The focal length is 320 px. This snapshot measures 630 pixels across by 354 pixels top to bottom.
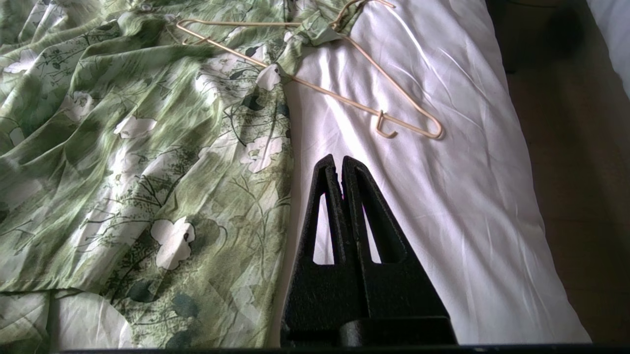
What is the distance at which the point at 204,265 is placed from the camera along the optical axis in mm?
266

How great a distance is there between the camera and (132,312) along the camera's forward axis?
0.250 meters

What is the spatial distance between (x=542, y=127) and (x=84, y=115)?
136.0 centimetres

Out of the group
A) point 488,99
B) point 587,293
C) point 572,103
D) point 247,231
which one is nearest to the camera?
point 247,231

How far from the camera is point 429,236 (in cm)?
28.6

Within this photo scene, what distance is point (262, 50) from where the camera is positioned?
0.427 meters

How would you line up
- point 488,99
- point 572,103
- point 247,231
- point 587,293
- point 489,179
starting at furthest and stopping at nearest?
point 572,103
point 587,293
point 488,99
point 489,179
point 247,231

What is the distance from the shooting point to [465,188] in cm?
31.8

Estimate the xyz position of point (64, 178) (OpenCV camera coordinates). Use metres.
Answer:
(-0.260, 0.001, 0.321)

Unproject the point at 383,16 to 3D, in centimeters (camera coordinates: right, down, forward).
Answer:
(10.0, -24.3, 47.2)

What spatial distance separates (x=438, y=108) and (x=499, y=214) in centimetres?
14.2

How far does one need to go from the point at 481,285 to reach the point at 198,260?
24.2 centimetres

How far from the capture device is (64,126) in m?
0.347

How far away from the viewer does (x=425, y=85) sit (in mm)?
396

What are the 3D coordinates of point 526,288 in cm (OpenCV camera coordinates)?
(18.1, 9.6, 27.0)

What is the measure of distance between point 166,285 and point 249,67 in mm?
288

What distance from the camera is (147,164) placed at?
1.086ft

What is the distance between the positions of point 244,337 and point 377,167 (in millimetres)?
195

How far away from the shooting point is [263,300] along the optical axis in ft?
0.822

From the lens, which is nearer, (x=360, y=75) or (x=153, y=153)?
(x=153, y=153)

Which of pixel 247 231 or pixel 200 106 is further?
pixel 200 106

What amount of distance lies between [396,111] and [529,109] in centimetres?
110.3

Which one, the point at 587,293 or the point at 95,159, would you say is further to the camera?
the point at 587,293
